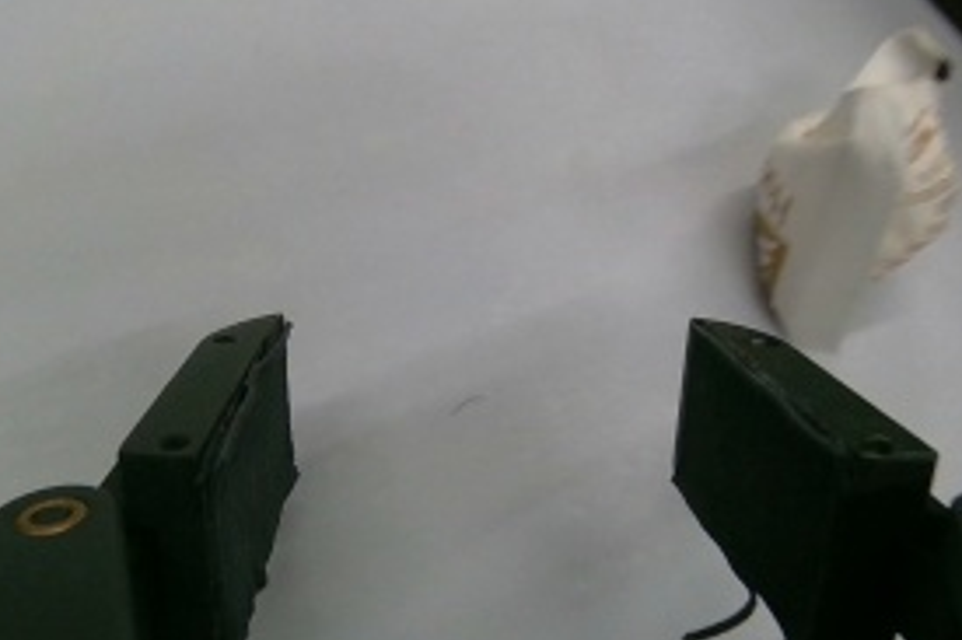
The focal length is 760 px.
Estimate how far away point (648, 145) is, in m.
0.15
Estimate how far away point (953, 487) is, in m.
0.13
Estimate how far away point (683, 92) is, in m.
0.16
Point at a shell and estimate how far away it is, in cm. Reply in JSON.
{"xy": [855, 190], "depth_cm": 11.7}
